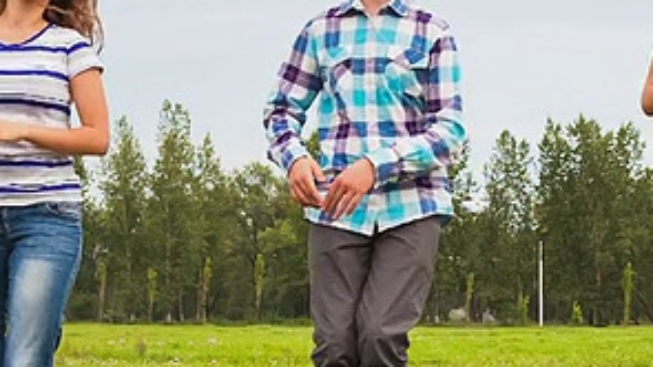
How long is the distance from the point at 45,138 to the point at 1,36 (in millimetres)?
505

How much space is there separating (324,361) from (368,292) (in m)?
0.30

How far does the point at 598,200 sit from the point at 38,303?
2619 inches

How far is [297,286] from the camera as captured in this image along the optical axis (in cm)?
7436

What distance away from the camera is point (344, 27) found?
15.4 ft

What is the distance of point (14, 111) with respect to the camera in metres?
4.56

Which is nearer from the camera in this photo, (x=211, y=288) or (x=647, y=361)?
(x=647, y=361)

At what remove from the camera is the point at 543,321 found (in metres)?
69.9

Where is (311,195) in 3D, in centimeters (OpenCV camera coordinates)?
(-5, 4, 435)

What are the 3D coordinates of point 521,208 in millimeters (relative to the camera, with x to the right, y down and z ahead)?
(11976, 1581, 72087)

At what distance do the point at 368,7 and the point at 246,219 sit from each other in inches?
3002

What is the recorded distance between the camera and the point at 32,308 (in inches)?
177

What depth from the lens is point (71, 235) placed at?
460cm

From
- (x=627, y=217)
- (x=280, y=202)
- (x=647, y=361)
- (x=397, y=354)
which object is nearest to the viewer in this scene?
(x=397, y=354)

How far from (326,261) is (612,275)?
65.6 metres

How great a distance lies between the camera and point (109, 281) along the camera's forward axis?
73590mm

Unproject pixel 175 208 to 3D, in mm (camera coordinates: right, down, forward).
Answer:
(-8581, 1460, 69882)

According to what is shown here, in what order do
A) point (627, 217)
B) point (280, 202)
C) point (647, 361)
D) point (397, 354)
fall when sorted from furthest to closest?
point (280, 202) > point (627, 217) > point (647, 361) > point (397, 354)

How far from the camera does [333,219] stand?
14.3ft

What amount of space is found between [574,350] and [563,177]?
49.8 m

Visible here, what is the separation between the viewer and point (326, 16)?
4.78 meters

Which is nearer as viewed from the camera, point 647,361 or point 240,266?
point 647,361
